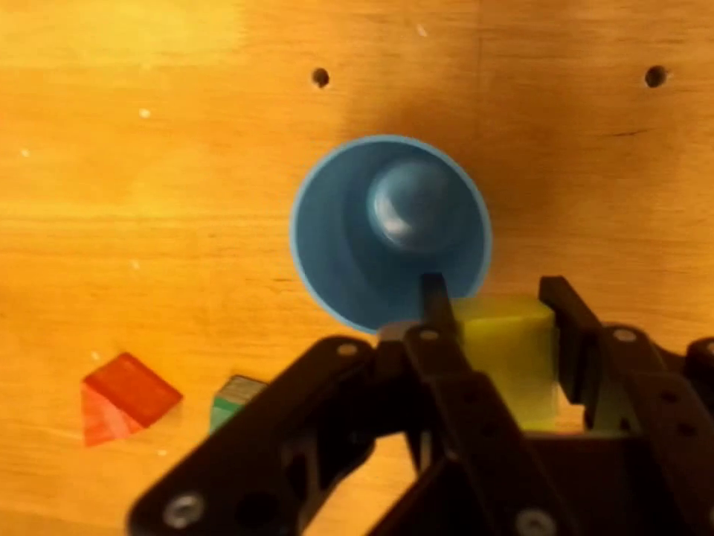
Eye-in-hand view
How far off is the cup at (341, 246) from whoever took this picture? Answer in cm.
26.2 centimeters
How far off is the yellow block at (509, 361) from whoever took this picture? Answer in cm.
14.9 centimeters
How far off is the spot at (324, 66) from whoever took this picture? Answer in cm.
28.4 centimeters
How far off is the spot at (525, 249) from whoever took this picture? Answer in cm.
27.8 centimeters
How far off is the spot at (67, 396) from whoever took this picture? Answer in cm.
38.7 centimeters
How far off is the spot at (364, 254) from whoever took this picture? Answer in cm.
27.7 centimeters
